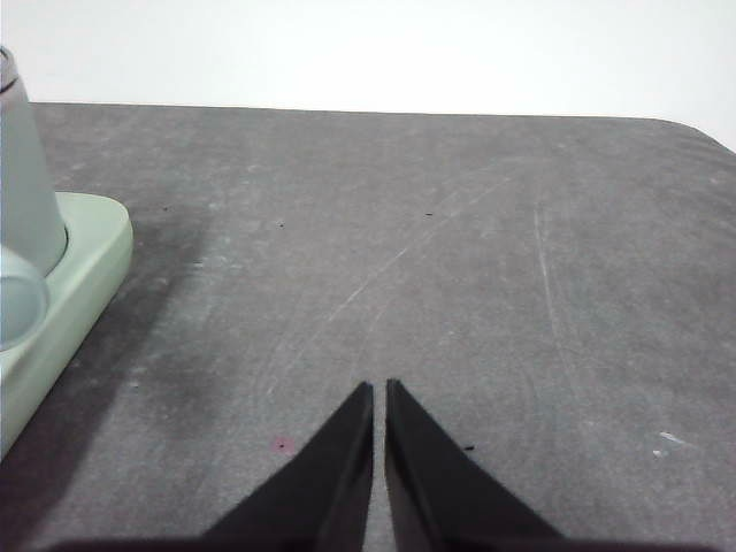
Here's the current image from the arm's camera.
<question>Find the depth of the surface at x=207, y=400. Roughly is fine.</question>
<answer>Looking through the camera, the surface at x=207, y=400 is about 268 millimeters away.</answer>
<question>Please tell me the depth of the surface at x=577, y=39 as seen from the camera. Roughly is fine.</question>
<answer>The distance between the lens and the surface at x=577, y=39 is 639 millimeters.</answer>
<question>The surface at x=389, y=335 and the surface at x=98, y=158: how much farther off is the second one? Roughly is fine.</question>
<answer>The depth gap between the surface at x=389, y=335 and the farther surface at x=98, y=158 is 208 millimeters.</answer>
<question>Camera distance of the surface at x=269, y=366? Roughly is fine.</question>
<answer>In this image, the depth of the surface at x=269, y=366 is roughly 290 millimeters.</answer>
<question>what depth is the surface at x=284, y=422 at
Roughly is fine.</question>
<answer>The estimated depth of the surface at x=284, y=422 from the camera is 258 millimeters.</answer>
